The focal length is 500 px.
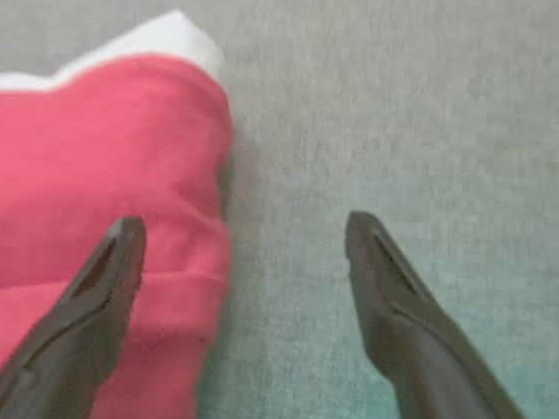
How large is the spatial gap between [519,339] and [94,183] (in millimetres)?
114

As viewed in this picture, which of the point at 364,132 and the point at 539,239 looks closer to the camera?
the point at 539,239

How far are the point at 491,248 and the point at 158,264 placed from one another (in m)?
0.093

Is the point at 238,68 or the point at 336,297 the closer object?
the point at 336,297

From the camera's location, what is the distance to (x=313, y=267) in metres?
0.146

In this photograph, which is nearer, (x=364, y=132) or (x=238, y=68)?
(x=364, y=132)

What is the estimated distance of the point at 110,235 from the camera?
0.098m

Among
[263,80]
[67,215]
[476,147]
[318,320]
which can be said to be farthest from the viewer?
[263,80]

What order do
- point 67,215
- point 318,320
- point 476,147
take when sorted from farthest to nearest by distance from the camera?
point 476,147, point 318,320, point 67,215

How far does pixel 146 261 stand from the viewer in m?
0.112

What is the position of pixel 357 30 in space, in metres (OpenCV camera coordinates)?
(0.030, -0.071, 0.196)

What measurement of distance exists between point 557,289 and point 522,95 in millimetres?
70

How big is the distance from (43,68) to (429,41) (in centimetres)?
15.6

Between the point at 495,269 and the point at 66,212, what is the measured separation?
0.114m

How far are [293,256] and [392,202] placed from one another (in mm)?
35

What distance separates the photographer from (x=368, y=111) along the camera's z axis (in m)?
0.173

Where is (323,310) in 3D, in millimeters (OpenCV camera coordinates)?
(12, 28, 139)

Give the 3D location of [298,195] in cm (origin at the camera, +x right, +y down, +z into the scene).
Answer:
(0.6, -0.4, 15.7)

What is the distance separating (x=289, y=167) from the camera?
16.3cm

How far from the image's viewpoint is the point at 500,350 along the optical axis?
0.132 metres

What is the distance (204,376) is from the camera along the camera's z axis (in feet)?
0.438

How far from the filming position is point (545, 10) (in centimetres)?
19.6

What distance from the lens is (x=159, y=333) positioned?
0.106 m
